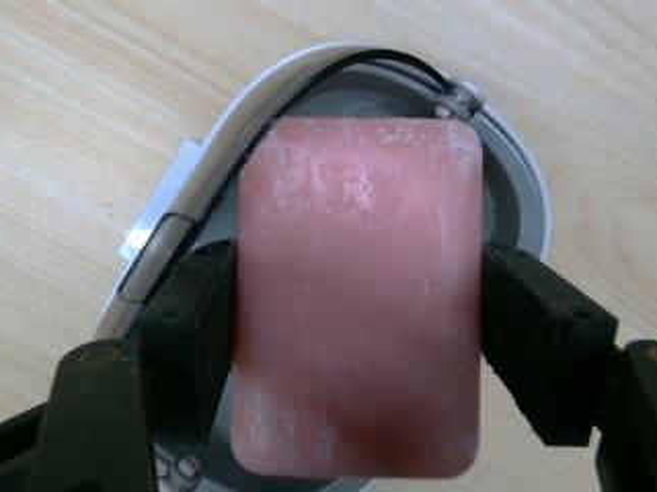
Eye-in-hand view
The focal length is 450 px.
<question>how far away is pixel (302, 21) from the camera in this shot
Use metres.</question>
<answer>about 0.142 metres</answer>
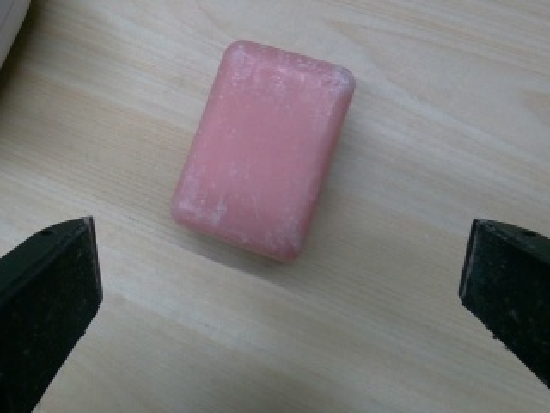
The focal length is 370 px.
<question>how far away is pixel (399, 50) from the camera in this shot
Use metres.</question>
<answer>about 0.170 metres</answer>
